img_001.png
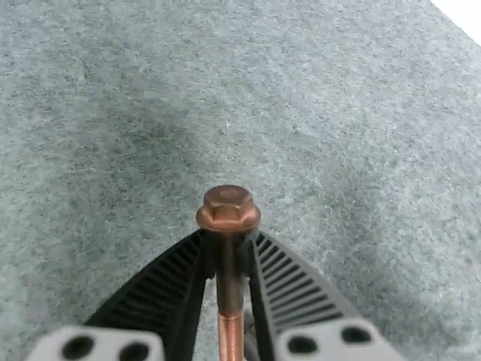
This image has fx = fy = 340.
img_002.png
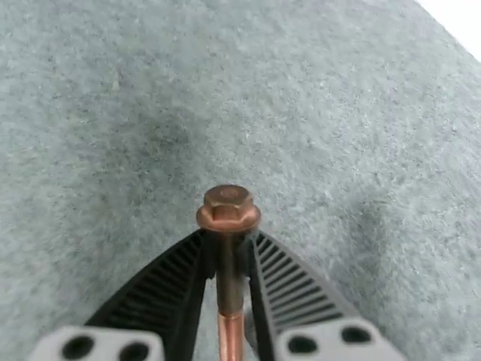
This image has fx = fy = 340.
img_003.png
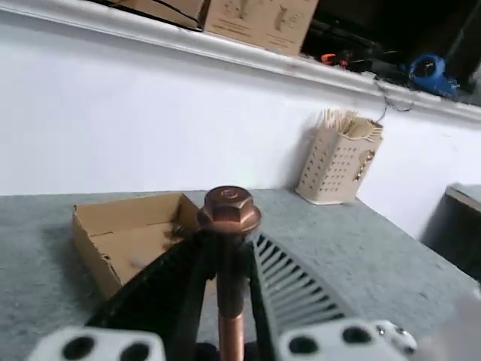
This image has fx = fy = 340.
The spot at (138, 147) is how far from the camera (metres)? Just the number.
0.535

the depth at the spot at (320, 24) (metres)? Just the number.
1.082

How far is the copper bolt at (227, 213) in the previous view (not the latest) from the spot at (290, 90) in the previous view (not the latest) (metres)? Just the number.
0.241

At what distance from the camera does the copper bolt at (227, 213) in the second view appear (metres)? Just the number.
0.120

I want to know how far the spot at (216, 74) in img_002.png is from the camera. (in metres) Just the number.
0.324

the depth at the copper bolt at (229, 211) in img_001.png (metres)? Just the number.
0.120

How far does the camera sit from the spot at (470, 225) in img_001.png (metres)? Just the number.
0.284

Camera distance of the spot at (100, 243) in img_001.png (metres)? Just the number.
0.230

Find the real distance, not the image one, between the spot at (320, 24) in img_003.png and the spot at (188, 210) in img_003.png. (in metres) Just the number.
0.863

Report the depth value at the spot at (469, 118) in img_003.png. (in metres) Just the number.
1.006

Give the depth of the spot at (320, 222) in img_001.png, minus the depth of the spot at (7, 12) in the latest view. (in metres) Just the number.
-0.116

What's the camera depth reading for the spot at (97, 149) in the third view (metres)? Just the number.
0.504

